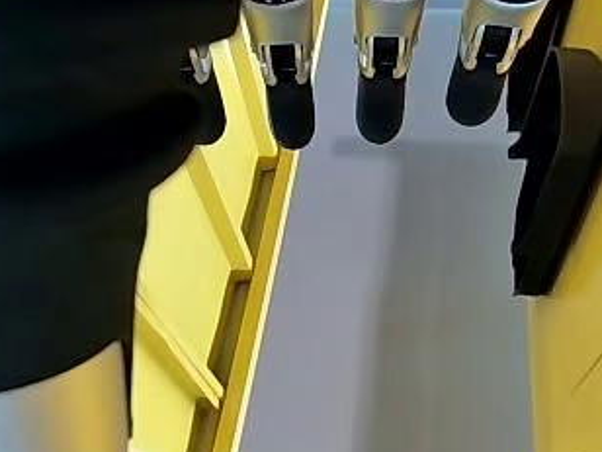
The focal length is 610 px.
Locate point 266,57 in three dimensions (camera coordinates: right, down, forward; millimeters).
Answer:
(-9, -46, 170)

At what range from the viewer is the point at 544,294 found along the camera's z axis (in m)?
0.569

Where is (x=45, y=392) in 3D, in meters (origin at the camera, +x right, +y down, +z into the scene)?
(-0.027, 0.018, 0.068)

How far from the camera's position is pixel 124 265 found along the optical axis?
0.220ft

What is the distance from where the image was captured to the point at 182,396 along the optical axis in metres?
0.627

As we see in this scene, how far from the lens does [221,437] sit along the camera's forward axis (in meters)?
0.671

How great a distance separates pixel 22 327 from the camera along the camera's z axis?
64mm

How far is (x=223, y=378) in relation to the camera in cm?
69.9

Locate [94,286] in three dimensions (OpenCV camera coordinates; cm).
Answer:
(-2.1, 0.6, 6.5)

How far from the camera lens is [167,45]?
60 mm

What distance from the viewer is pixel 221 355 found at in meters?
0.710

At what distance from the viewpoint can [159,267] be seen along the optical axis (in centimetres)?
57.3
